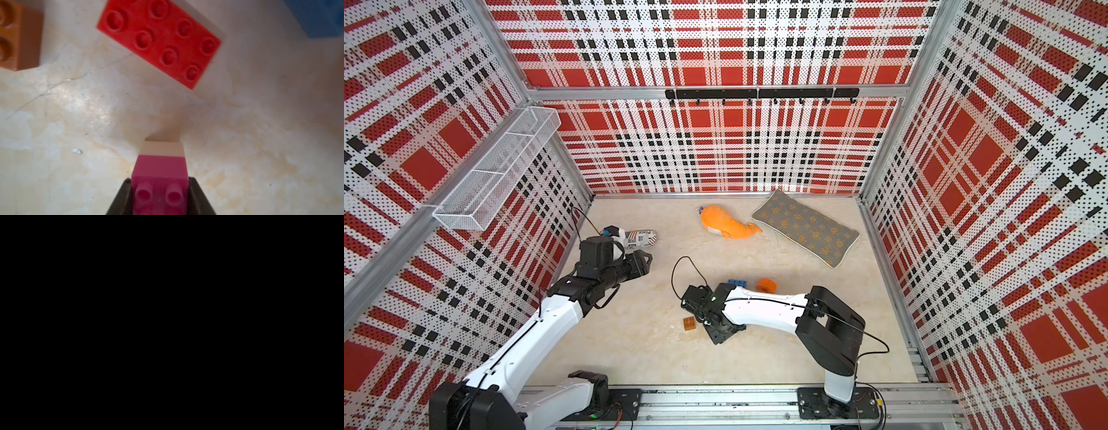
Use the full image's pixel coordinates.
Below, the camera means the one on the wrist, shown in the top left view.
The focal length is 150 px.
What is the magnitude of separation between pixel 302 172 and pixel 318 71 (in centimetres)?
10.0

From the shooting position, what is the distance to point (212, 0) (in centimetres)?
10.2

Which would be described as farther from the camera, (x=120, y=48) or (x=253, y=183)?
(x=253, y=183)

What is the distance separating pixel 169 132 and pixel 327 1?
12.7 centimetres

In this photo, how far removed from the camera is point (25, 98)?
9.5 cm

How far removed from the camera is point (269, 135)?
14.9 centimetres

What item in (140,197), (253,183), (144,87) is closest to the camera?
(140,197)

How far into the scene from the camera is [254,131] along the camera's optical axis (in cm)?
14.4

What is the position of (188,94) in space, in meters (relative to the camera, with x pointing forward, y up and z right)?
(0.120, 0.010, 0.012)

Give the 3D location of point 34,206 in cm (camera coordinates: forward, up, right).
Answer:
(12.2, -8.0, -11.8)

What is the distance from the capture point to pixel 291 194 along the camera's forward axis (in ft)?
0.598

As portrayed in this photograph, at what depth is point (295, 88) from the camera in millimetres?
139

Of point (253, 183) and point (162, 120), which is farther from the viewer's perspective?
point (253, 183)

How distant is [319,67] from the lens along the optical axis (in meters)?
0.137

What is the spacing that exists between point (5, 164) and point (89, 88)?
87 millimetres

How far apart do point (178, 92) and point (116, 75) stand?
47 mm

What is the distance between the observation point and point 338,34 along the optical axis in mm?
110
